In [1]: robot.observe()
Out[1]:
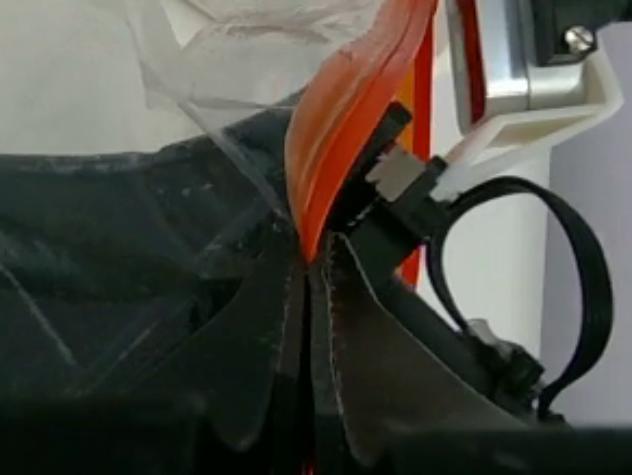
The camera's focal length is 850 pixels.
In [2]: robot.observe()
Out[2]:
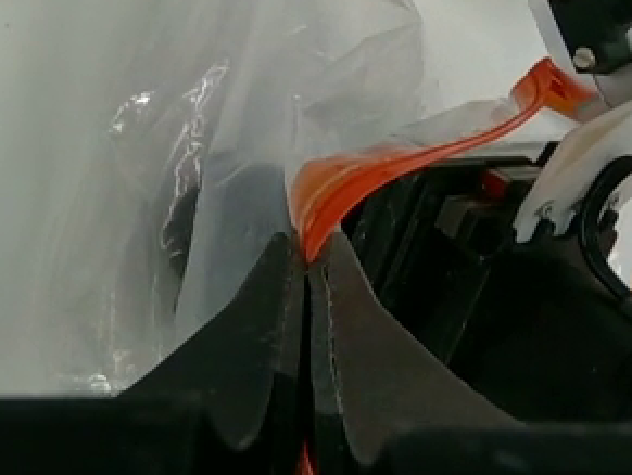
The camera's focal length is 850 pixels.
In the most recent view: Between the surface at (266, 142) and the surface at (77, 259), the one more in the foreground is the surface at (77, 259).
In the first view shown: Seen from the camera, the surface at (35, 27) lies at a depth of 36 cm.
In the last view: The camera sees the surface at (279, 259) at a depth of 13 cm.
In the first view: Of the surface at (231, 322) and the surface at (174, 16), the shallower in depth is the surface at (231, 322).
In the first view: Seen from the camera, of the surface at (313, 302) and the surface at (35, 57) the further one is the surface at (35, 57).
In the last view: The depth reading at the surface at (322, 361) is 9 cm.
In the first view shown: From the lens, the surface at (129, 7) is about 40 cm away.
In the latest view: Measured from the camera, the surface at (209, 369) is 9 cm away.
